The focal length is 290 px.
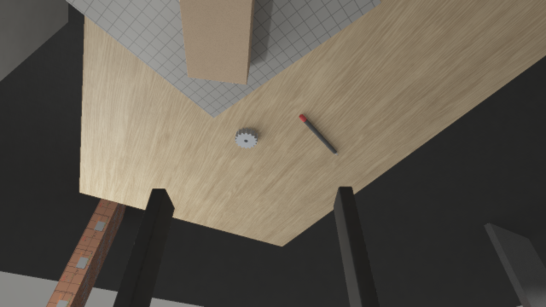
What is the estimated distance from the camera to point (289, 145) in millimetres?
605

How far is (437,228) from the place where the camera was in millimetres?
2228

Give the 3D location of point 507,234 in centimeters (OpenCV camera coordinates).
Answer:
(172.8, 60.1, 213.8)

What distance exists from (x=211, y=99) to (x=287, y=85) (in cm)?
14.0

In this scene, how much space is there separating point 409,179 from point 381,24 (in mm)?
1571

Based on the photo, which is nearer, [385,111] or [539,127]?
[385,111]

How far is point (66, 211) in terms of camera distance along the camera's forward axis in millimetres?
2277

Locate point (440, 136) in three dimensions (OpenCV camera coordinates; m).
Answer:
(0.865, -0.090, 1.496)

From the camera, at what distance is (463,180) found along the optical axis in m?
1.763

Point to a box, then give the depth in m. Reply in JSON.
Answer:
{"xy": [217, 38], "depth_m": 0.383}

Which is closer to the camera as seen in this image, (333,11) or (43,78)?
(333,11)

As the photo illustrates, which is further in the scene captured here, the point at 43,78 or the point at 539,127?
the point at 539,127

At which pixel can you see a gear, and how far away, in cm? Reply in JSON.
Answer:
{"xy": [246, 137], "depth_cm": 57.2}

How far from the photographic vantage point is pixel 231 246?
8.682 feet

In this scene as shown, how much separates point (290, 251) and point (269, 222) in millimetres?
1956

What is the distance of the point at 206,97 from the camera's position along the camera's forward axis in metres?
0.520

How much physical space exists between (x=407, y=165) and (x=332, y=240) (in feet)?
3.490

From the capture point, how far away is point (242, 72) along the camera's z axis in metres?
0.419

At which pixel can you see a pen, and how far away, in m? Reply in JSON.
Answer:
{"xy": [317, 134], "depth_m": 0.565}

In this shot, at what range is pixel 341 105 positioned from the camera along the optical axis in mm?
521
